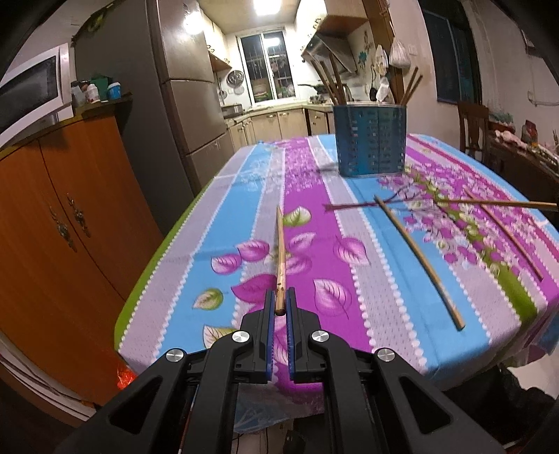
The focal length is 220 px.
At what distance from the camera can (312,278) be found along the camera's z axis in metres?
0.212

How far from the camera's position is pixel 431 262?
7.52 inches

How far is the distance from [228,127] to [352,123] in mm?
1543

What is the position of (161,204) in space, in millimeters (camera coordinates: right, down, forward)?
(-573, -162, 931)

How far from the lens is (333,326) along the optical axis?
0.165m

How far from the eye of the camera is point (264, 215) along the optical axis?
324 mm

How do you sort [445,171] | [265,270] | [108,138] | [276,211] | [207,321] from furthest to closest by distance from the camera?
[108,138], [445,171], [276,211], [265,270], [207,321]

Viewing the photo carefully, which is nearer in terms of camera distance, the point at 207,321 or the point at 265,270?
the point at 207,321

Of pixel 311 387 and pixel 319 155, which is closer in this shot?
pixel 311 387

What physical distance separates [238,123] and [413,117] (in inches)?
62.80

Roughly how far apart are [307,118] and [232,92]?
4.612 feet

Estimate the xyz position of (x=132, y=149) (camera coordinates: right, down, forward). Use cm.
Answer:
(-67.4, -41.1, 76.4)

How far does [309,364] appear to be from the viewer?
0.067 m

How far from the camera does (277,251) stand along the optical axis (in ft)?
0.833

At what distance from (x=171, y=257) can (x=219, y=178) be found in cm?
29.0

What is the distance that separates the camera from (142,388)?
0.147 ft

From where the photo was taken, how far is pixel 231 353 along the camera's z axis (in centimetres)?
6.9

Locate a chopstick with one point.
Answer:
(280, 259)

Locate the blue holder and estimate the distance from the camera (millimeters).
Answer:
[369,140], 336 millimeters
